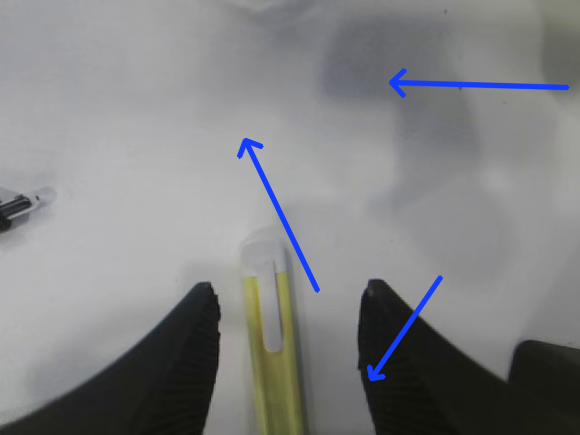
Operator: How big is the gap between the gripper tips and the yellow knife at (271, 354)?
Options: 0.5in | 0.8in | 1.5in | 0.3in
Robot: 1.5in
